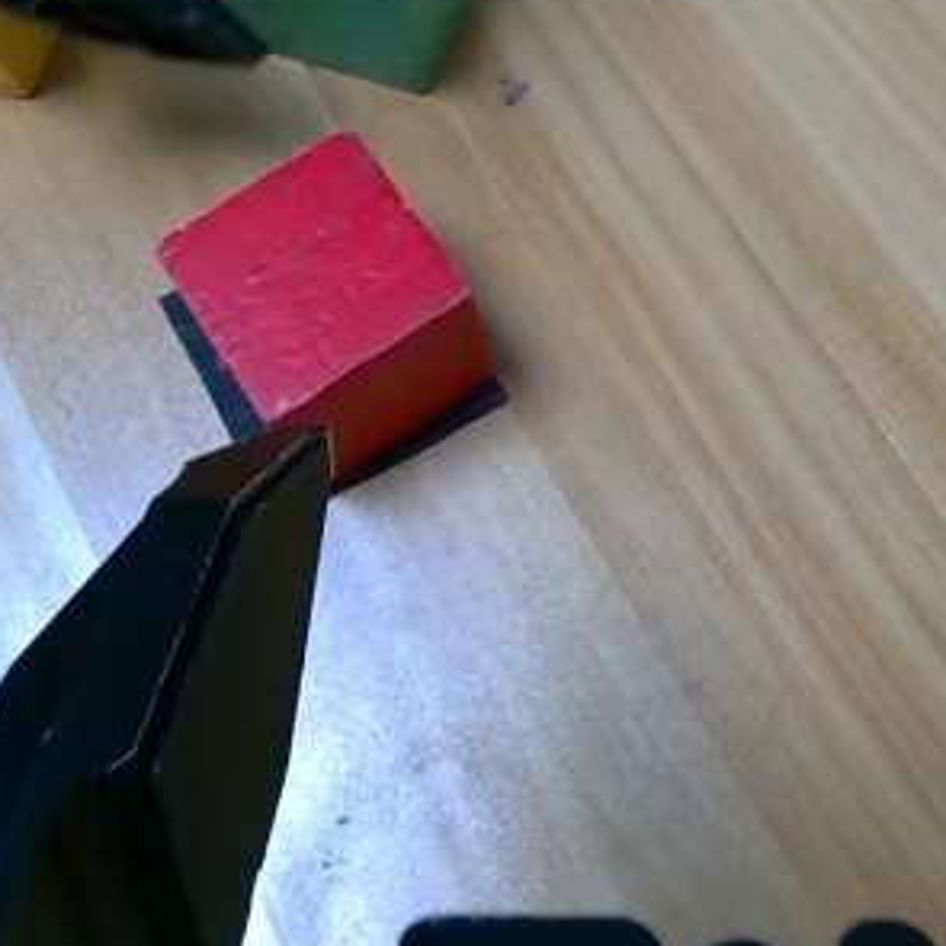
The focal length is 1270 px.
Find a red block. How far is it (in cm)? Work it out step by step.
Pixel: (331, 303)
Edge pixels: (257, 184), (416, 433)
Size in the image = √((416 - 257)² + (433 - 184)²) = 295 px
True size ≈ 5.3 cm
Depth = focal length × true size / size in the image = 1270 × 5.3 / 295 = 22.8 cm
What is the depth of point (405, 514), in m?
0.236
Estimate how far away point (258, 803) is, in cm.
10.3
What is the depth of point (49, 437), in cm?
24.2
